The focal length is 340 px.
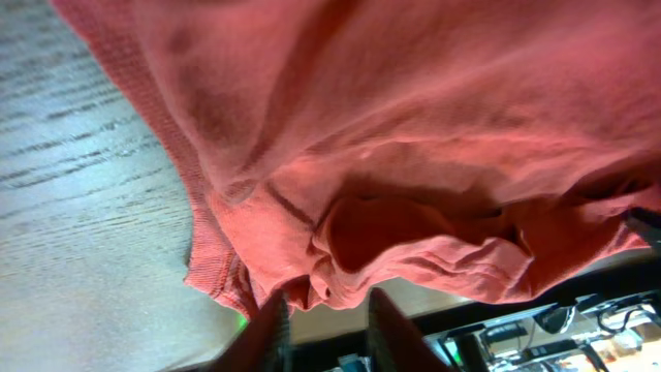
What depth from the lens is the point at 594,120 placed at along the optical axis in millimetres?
102

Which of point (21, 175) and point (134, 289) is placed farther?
point (134, 289)

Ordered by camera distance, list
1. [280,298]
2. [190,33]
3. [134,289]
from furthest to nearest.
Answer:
[134,289] → [280,298] → [190,33]

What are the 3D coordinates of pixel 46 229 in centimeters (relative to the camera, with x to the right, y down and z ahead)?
(-9.2, 1.4, 10.7)

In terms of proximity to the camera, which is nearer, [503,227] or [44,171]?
[44,171]

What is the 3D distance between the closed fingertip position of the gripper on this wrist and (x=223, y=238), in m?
0.052

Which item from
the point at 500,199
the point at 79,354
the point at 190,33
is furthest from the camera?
the point at 79,354

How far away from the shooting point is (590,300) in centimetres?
36.3

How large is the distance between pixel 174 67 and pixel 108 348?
0.797 feet

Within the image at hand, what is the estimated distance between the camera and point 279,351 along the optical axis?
75mm

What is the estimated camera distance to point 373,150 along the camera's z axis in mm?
98

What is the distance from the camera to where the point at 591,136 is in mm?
107

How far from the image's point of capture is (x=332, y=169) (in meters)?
0.100

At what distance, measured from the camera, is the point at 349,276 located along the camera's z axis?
10.9 centimetres

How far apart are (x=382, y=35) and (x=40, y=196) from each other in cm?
10.2

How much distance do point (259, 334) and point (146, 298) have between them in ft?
0.431

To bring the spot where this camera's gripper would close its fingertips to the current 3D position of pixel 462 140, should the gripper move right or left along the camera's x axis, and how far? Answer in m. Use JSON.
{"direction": "right", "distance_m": 0.040}

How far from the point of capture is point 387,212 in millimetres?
114

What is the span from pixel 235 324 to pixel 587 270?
0.355 meters

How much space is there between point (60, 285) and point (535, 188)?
0.200 m

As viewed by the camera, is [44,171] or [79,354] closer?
[44,171]

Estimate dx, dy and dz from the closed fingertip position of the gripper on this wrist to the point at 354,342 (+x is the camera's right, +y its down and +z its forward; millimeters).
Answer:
(28, 139, 276)

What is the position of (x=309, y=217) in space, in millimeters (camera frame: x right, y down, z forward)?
(-7, 10, 112)

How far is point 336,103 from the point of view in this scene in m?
0.074

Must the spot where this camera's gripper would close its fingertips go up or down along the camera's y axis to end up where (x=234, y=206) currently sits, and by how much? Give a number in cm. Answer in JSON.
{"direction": "up", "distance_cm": 2.8}

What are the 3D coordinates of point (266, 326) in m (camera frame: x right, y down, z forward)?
(-0.013, 0.029, 0.071)

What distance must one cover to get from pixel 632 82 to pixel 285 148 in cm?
10.0
